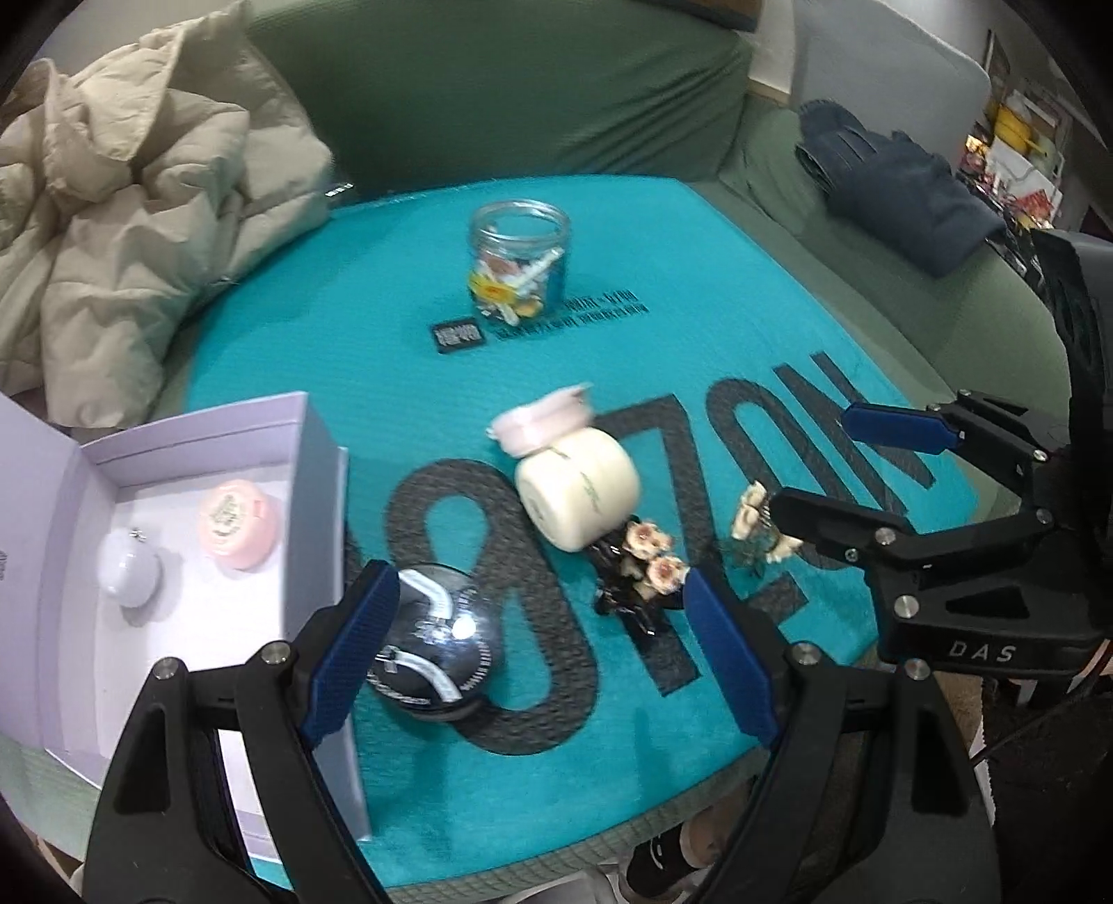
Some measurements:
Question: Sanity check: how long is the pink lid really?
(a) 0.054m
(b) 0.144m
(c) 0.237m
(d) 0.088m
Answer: (a) 0.054m

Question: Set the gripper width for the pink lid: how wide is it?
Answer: 0.023m

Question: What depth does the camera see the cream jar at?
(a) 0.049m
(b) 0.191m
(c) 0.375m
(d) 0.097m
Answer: (b) 0.191m

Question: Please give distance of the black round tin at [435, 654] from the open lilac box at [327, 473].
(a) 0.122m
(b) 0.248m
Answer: (a) 0.122m

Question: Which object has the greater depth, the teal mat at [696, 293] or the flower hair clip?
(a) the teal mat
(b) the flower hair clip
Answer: (a) the teal mat

